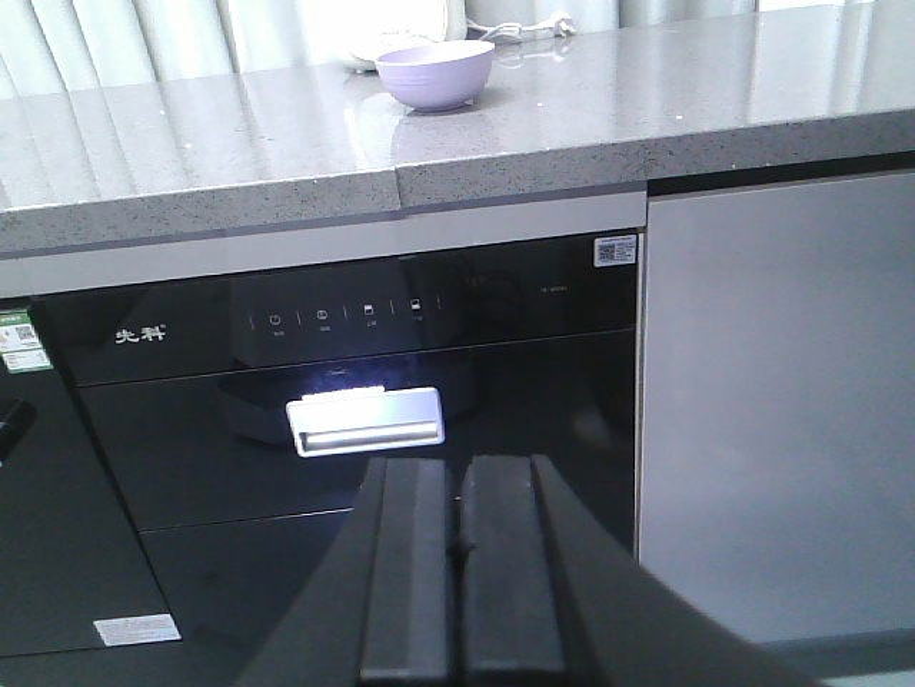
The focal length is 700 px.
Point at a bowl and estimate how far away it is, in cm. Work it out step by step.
Pixel: (436, 75)
Opposite edges: (383, 86), (491, 68)
Span in pixels = √((491 − 383)² + (86 − 68)²) = 109 px
Actual span ≈ 11.8 cm
Depth = focal length × actual span / span in pixels = 700 × 11.8 / 109 = 75.8 cm
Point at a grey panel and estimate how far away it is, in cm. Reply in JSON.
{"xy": [779, 415], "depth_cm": 78.0}
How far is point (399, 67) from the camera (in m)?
0.742
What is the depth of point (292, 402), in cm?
75.9
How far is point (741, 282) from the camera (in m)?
0.699
